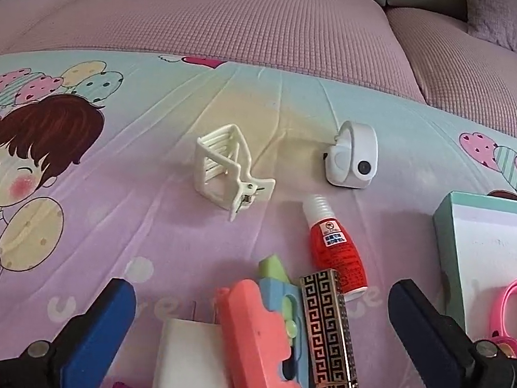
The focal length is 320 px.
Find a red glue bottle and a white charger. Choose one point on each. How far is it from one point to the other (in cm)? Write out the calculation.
Red glue bottle: pixel (333, 246), depth ≈ 19.3 cm
White charger: pixel (193, 361), depth ≈ 14.0 cm
Offset across the image ≈ 9.3 cm
Depth offset = 19.3 - 14.0 = 5.3 cm
Total distance = √(offset across the image² + depth offset²) = √(9.3² + 5.3²) = 10.7 cm
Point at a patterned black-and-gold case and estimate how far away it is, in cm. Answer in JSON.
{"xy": [328, 339], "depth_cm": 15.5}
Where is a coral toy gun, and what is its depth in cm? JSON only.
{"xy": [256, 350], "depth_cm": 13.4}
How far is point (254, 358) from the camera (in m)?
0.132
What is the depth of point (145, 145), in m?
0.252
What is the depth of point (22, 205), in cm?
20.8
